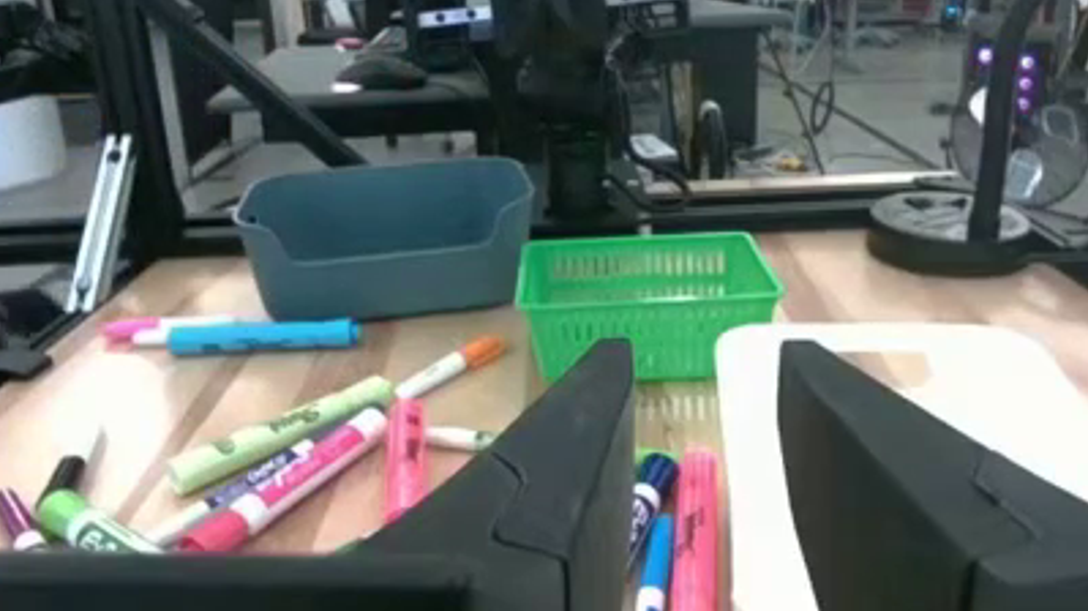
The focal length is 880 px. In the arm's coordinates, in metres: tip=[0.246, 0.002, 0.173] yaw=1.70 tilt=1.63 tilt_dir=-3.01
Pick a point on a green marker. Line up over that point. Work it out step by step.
Green marker: at (252, 443)
Going straight down, the gripper lands: below the picture
Gap right in the picture ≈ -0.196 m
Gap up in the picture ≈ 0.293 m
Picture right, in the arm's axes = (cos(yaw), sin(yaw)) = (cos(1.70), sin(1.70)) = (-0.129, 0.992)
Picture up, in the arm's axes = (-sin(yaw), cos(yaw)) = (-0.992, -0.129)
Move = gap right × picture right + gap up × picture up = -0.196 × (-0.129, 0.992) + 0.293 × (-0.992, -0.129) = (-0.265, -0.232) m
Goal = tip + move = (0.246, 0.002) + (-0.265, -0.232) = (-0.019, -0.230) m
Length of the move = √((-0.265)² + (-0.232)²) = 0.352 m
Lined up before the move (within 0.02 m)? 0.352 ≥ 0.02, so no
